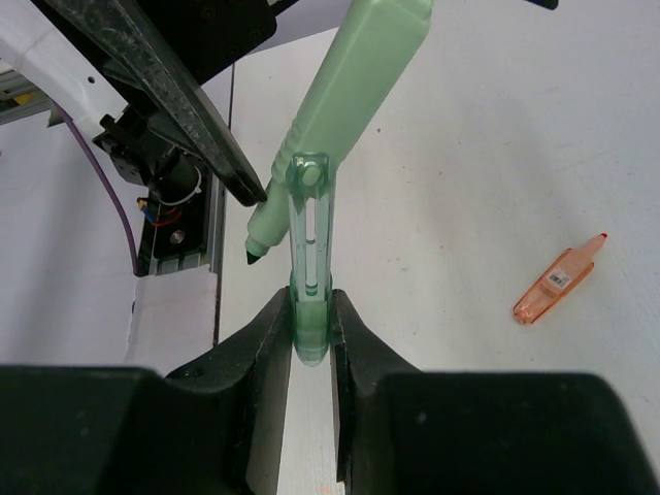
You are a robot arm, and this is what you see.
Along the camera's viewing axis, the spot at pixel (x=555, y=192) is 40.5 centimetres out.
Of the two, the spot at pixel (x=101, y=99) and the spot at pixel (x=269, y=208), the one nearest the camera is the spot at pixel (x=269, y=208).
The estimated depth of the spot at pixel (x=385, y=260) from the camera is 42.0 centimetres.
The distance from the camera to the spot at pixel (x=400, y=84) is 54.0 centimetres.
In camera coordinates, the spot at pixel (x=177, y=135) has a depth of 13.1 centimetres.
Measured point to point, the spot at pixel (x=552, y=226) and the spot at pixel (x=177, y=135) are 37.0 centimetres apart.
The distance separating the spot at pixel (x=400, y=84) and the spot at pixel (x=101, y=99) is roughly 35.9 centimetres.
